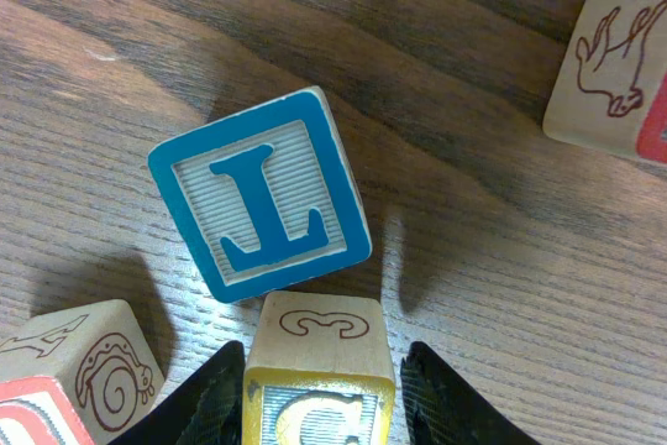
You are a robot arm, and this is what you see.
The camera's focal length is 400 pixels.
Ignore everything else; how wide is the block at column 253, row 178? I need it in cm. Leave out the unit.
3.0
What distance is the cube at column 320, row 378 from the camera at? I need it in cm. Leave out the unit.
7.5
